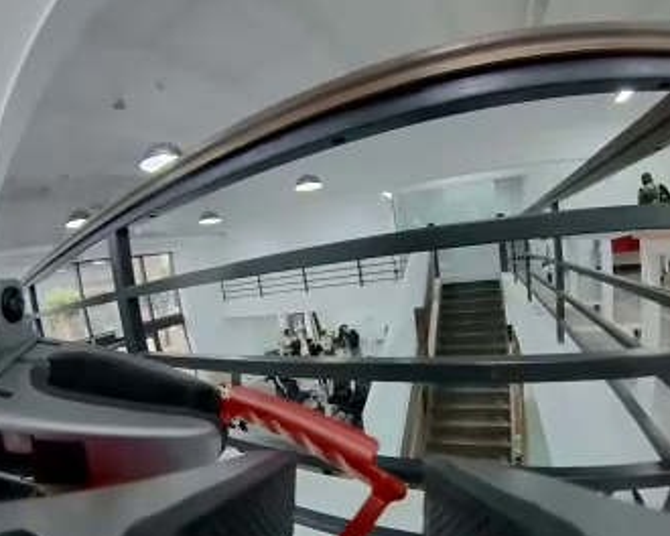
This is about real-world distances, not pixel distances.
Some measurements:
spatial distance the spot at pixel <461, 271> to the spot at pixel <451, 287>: 0.89 metres
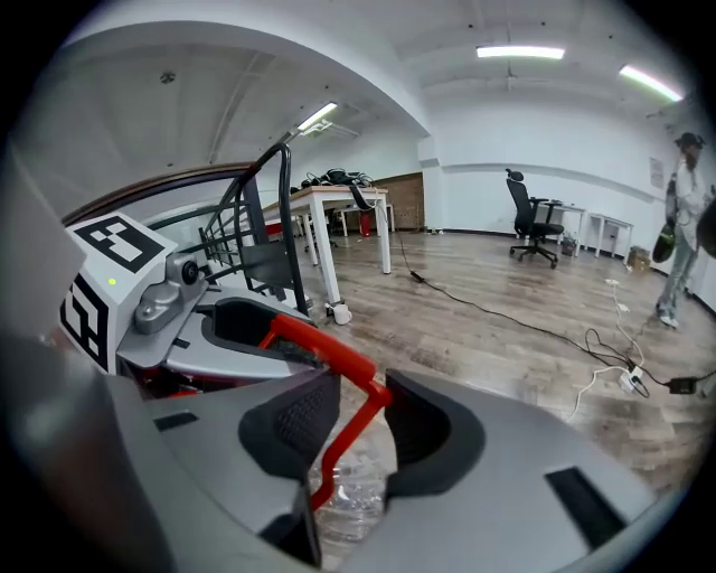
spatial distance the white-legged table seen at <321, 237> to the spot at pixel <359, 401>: 0.83 metres
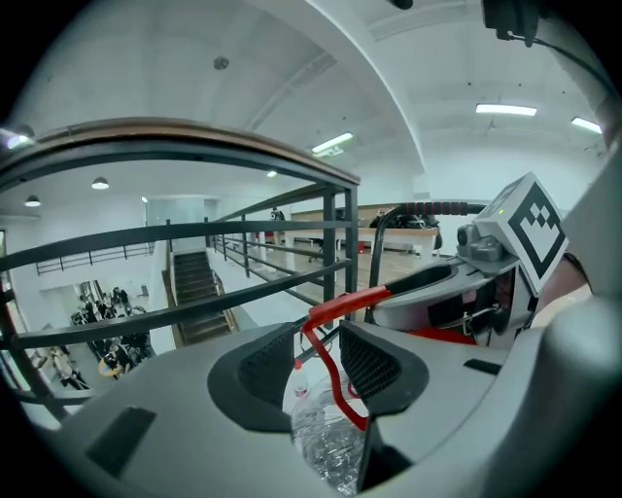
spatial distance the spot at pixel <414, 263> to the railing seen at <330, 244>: 3.05 metres
